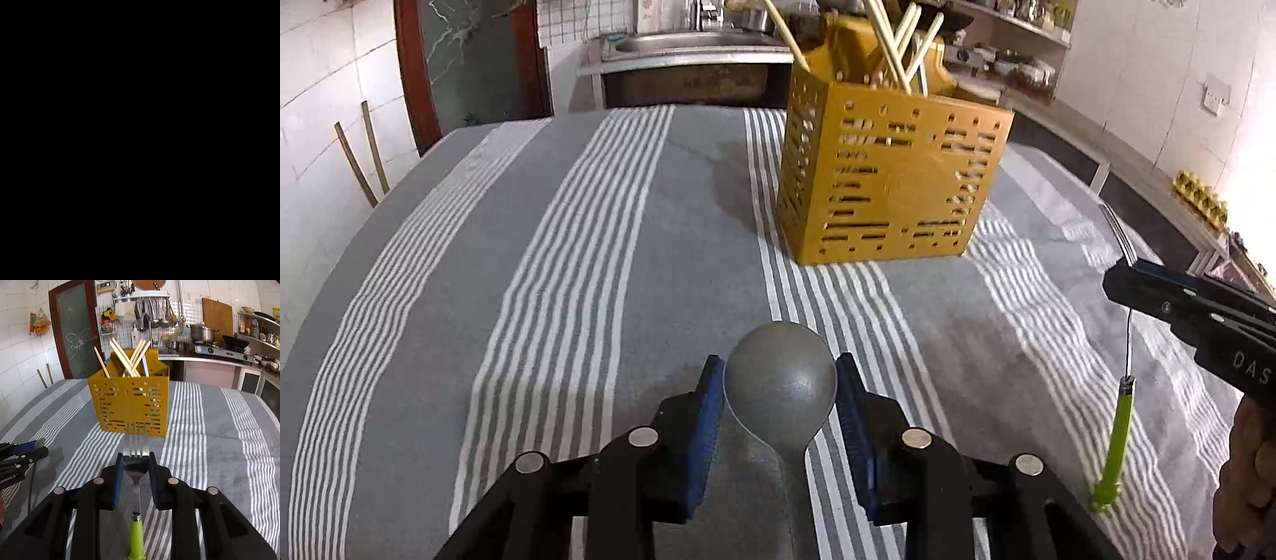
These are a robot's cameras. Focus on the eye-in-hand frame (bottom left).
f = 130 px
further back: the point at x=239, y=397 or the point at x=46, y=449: point at x=239, y=397
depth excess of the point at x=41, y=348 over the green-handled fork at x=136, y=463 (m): 1.125
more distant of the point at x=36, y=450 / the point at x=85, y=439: point at x=85, y=439
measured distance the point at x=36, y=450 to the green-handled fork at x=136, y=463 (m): 0.152
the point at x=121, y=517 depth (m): 0.147
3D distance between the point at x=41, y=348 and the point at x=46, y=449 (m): 1.924
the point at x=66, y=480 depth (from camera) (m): 0.194
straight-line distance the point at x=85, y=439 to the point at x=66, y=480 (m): 0.105
